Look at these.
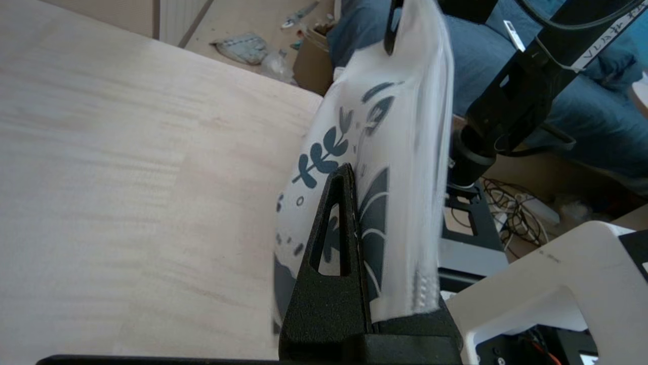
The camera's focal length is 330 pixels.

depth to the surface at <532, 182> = 162cm
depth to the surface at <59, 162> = 20cm
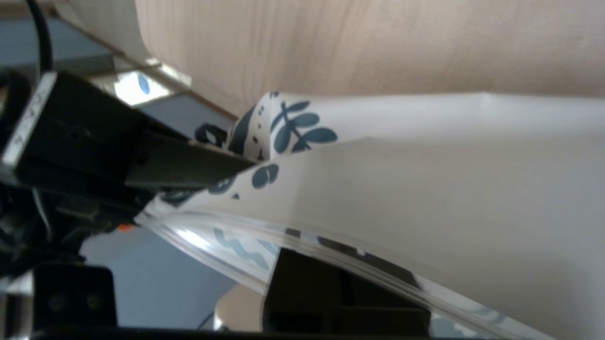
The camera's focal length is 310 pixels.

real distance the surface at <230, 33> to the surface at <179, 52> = 9cm
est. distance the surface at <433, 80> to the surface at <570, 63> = 5cm
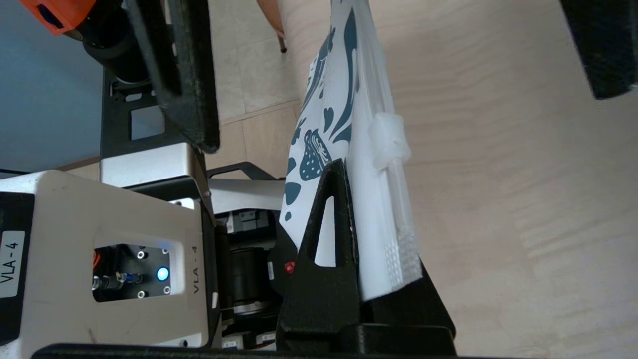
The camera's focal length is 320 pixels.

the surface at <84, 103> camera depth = 97cm
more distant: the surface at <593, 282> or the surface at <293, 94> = the surface at <293, 94>
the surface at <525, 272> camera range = 21cm
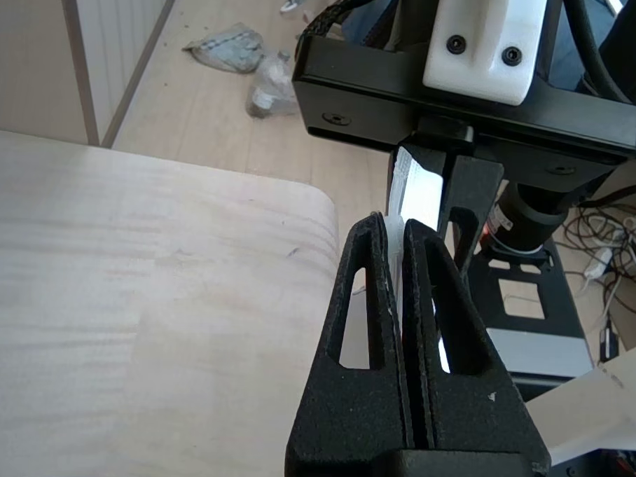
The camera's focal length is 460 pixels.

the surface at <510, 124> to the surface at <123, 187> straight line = 26cm
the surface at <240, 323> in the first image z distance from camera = 18cm
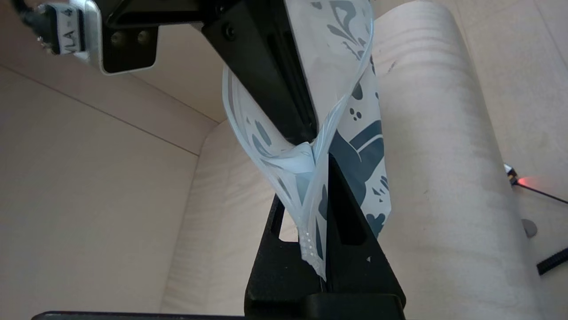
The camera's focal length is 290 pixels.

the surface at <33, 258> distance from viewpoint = 36cm
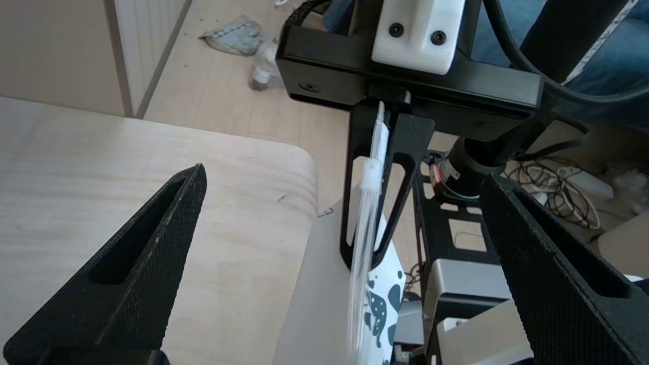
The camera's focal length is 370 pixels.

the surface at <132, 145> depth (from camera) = 32cm
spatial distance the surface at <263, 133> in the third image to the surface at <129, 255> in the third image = 83cm
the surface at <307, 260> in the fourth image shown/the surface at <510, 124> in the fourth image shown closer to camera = the surface at <510, 124> in the fourth image shown
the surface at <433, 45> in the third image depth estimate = 27cm
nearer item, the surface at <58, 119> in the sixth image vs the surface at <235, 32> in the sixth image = the surface at <58, 119> in the sixth image
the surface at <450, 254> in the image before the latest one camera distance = 16cm
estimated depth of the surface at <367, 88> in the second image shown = 17cm
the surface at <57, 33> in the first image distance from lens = 26cm
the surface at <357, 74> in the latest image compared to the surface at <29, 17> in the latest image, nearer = the surface at <357, 74> in the latest image
